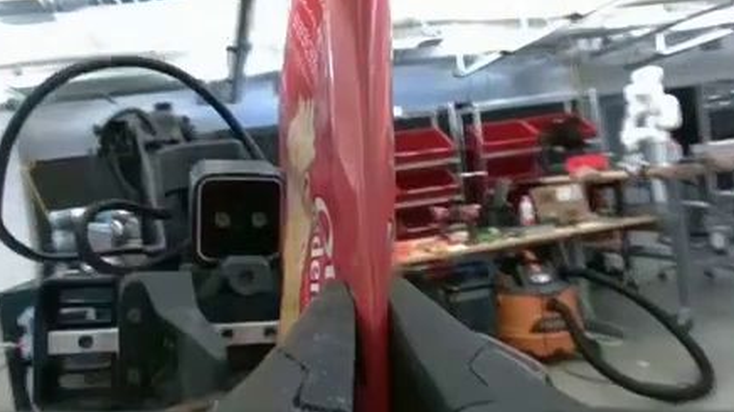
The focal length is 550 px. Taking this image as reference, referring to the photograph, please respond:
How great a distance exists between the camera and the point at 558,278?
326.9 centimetres

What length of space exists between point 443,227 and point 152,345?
3.451 m

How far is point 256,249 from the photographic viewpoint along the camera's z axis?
0.274m

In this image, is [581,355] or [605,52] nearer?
[581,355]

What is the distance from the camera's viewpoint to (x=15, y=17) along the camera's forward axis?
3.946 metres

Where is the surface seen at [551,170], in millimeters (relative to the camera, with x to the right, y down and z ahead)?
(1397, -272, 4377)

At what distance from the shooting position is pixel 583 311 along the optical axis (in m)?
3.382

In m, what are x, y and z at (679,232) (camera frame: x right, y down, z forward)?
(1.887, 0.165, 3.549)

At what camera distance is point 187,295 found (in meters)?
0.214

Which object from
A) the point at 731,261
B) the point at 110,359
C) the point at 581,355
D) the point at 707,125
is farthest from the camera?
the point at 707,125

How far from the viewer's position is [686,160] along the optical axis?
3.477m

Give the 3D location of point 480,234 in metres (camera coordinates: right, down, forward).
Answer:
(0.684, 0.177, 3.457)

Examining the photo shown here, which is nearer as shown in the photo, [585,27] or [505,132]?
[505,132]

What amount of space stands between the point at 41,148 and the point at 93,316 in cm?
469.8

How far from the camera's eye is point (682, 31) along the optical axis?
5.148 metres

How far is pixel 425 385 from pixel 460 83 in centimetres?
513.7

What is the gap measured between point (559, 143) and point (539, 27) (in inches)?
51.90

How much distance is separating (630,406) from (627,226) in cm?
136.7

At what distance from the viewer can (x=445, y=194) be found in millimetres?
4153

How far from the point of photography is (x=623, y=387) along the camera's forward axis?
269.5 centimetres

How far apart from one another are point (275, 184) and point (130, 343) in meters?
0.103

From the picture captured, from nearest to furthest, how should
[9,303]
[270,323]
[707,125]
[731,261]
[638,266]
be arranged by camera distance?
[270,323], [9,303], [731,261], [638,266], [707,125]

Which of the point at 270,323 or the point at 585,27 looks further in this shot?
the point at 585,27
